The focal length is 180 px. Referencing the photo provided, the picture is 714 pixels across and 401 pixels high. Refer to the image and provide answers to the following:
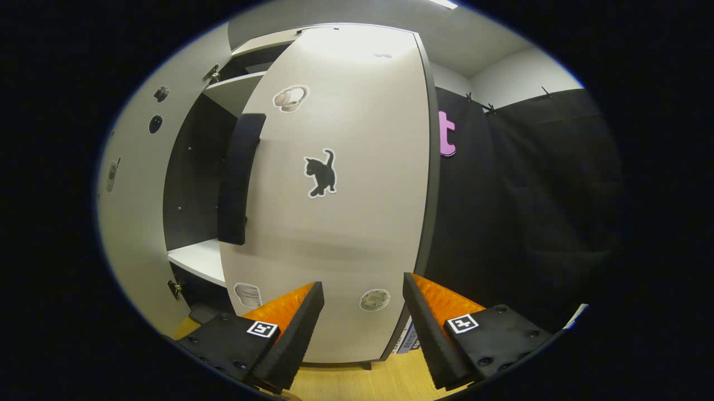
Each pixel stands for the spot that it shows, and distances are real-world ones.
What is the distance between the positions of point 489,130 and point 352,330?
1251 millimetres

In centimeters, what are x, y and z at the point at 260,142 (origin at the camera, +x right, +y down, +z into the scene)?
(-11.5, -8.4, 17.7)

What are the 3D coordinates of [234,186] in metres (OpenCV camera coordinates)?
(-0.118, -0.020, 0.141)

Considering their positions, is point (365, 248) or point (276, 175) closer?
point (276, 175)

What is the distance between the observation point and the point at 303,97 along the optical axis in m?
0.186

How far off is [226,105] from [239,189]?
448mm

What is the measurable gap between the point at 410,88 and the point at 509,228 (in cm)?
89.6

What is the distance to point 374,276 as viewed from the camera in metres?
0.212

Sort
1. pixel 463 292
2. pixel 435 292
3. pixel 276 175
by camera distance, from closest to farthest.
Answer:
1. pixel 435 292
2. pixel 276 175
3. pixel 463 292

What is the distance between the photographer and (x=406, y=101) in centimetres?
21.7

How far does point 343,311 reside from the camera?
0.679 feet

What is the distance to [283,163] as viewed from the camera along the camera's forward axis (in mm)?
185

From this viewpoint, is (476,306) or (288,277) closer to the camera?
(476,306)

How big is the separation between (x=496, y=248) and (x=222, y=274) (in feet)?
3.581

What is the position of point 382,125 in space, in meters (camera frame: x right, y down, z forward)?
(0.033, -0.118, 0.209)

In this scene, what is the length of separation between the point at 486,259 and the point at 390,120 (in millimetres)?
943

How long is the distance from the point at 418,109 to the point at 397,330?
405 mm

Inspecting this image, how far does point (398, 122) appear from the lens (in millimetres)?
214

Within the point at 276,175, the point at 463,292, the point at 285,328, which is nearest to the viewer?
the point at 285,328

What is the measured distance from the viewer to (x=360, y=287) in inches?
8.23

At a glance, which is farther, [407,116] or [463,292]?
[463,292]

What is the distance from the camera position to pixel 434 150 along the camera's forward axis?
0.742 feet

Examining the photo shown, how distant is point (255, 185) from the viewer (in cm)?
17.9
